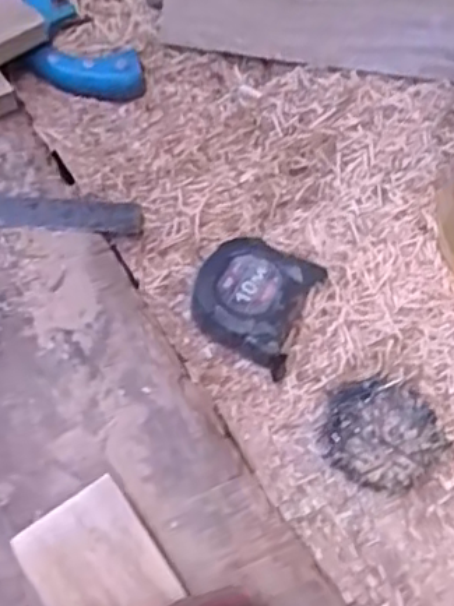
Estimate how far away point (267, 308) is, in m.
0.559
